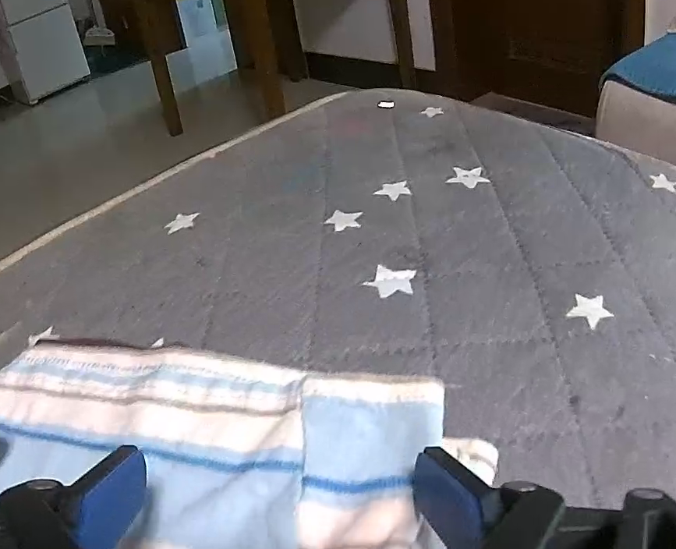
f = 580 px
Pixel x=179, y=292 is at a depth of thirty-one centimetres.
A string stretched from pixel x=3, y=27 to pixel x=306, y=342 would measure three hundred ninety-five centimetres.
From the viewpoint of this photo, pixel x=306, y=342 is twenty-six centimetres away.
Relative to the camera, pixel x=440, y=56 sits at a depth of two hundred twenty centimetres.
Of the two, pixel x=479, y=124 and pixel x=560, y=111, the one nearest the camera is pixel x=479, y=124.
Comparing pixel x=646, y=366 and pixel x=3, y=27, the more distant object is pixel x=3, y=27.
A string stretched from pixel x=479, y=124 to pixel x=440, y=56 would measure one hundred ninety-four centimetres.
